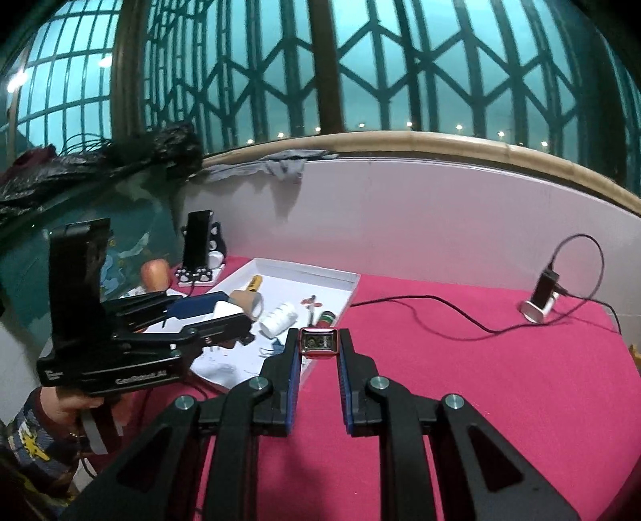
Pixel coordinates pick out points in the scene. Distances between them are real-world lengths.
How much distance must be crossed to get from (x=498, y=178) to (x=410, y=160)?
0.589ft

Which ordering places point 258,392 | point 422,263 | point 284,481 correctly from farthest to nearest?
point 422,263 > point 284,481 > point 258,392

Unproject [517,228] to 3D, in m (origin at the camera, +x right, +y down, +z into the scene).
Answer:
(0.403, -0.086, 0.372)

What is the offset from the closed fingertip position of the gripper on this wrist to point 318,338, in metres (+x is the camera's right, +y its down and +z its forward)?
(-0.001, -0.004, -0.015)

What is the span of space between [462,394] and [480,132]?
2.064ft

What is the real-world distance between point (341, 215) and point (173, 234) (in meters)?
0.50

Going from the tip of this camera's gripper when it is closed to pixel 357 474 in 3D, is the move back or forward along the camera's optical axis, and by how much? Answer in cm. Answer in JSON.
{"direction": "forward", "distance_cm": 6.3}

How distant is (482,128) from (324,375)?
69.8 centimetres

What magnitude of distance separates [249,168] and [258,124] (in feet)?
0.95

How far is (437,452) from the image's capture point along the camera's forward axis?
0.185ft

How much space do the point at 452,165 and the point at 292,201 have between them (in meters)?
0.34

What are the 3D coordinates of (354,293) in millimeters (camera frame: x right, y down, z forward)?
(68, 41, 454)

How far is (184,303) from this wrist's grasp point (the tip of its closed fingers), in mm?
136

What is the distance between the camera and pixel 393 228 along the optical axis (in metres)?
0.48

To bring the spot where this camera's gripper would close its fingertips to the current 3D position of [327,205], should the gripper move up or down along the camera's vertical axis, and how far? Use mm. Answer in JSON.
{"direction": "up", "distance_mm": 174}

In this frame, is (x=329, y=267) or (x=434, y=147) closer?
(x=434, y=147)

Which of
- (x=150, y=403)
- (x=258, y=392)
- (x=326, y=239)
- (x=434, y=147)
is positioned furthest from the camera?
(x=326, y=239)

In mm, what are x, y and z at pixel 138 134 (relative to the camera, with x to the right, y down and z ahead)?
(-471, -357, 442)

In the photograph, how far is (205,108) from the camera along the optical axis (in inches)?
27.97

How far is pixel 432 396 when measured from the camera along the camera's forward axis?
265 mm

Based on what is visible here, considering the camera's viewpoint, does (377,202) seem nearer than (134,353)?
No

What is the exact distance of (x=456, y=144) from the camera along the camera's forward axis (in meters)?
0.38

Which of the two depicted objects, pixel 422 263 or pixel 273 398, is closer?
pixel 273 398

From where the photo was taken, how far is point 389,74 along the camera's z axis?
497 mm

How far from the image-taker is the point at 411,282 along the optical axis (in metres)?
0.50

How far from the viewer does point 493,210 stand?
381 millimetres

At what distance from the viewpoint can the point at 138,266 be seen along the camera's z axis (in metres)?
0.53
